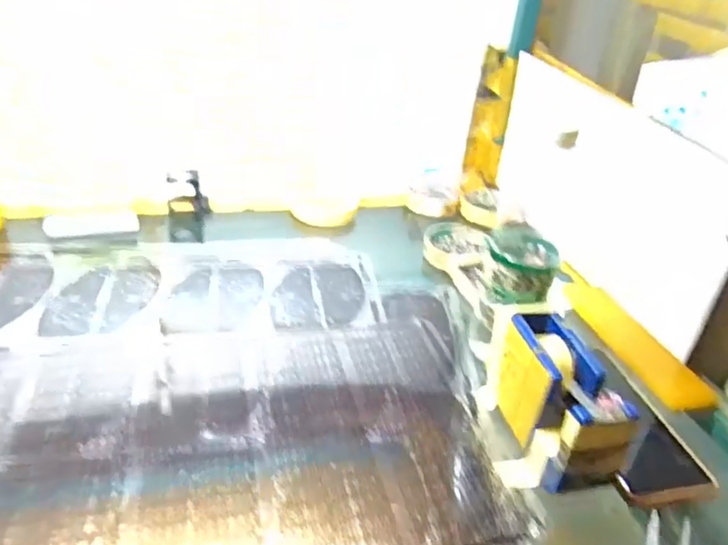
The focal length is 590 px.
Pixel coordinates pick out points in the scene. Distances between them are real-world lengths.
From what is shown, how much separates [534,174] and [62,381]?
604 millimetres

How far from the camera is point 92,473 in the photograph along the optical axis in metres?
0.41

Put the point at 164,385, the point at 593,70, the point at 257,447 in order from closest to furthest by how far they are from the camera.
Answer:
the point at 257,447 < the point at 164,385 < the point at 593,70

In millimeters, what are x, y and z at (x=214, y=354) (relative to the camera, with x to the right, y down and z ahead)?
(-134, 73, 528)

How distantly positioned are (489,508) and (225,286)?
35.1cm

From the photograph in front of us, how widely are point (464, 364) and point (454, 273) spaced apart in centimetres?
16.2

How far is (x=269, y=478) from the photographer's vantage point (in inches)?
16.35

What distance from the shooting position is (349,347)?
0.56 m

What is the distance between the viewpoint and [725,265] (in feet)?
1.71

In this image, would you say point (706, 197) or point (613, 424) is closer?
point (613, 424)

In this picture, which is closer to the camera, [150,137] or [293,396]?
[293,396]

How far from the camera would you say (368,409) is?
1.591 feet

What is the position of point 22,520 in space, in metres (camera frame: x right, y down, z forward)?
(-0.215, 0.156, 0.372)

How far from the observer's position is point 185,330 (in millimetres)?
555

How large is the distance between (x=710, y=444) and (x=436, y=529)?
31.3 cm

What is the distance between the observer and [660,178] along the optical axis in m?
0.60

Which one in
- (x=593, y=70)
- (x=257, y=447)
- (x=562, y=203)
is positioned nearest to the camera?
(x=257, y=447)

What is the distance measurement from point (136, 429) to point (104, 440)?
0.02 metres

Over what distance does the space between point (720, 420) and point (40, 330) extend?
2.035 feet

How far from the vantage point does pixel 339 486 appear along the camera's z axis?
41.6cm

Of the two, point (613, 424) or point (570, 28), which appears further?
point (570, 28)

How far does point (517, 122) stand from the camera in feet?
2.66

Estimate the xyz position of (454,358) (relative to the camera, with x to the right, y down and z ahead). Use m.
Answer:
(0.085, 0.081, 0.555)
